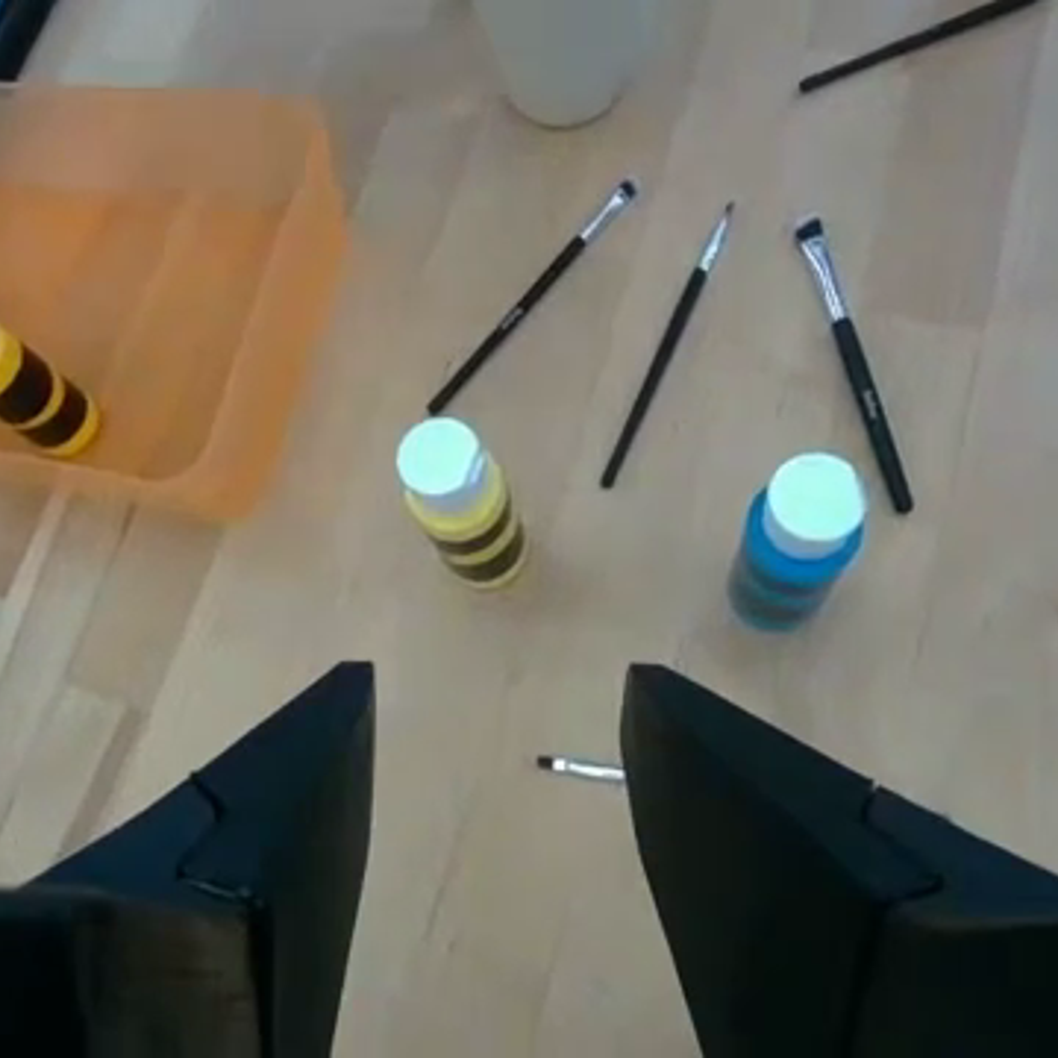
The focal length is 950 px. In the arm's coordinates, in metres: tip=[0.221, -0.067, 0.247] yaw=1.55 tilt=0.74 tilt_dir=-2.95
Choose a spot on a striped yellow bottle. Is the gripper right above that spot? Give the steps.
Striped yellow bottle: at (459, 509)
Spot straight below the gripper: (576, 843)
Offset right in the picture ≈ -0.027 m
Offset up in the picture ≈ 0.098 m
Picture right, in the arm's axes = (cos(yaw), sin(yaw)) = (cos(1.55), sin(1.55)) = (0.021, 1.000)
Picture up, in the arm's axes = (-sin(yaw), cos(yaw)) = (-1.000, 0.021)
Move = offset right · picture right + offset up · picture up = -0.027 · (0.021, 1.000) + 0.098 · (-1.000, 0.021) = (-0.099, -0.025) m
Target = tip + move = (0.221, -0.067) + (-0.099, -0.025) = (0.122, -0.092) m
Distance to move = √((-0.099)² + (-0.025)²) = 0.102 m
Lined up (within 0.02 m)? 0.102 ≥ 0.02, so no
